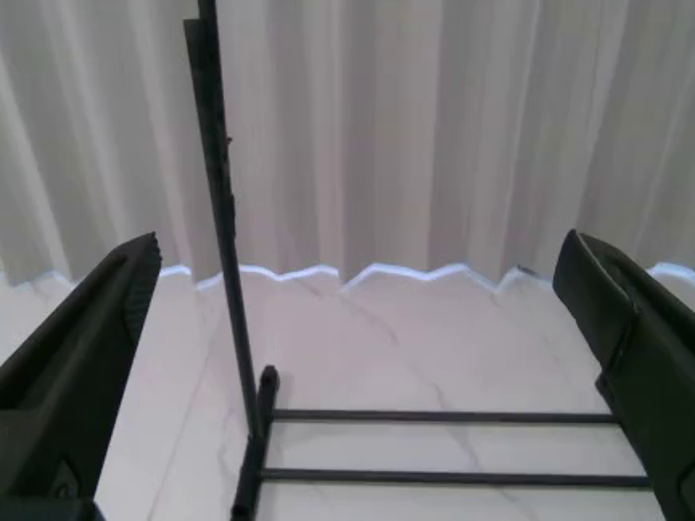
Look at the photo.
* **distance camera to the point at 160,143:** 134.4cm
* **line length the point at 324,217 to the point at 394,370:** 48.3cm
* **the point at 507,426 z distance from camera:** 103.7cm
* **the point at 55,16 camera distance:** 118.5cm
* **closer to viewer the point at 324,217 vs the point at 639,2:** the point at 639,2
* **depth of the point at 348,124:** 129.7cm
